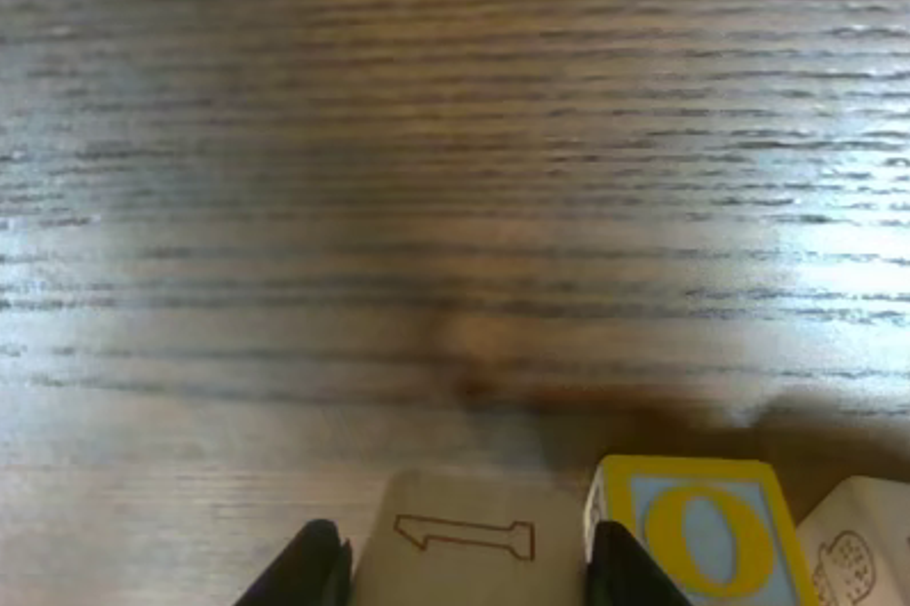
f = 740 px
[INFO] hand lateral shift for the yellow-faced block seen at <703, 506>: Right 0.038 m
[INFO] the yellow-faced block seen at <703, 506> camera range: 0.116 m
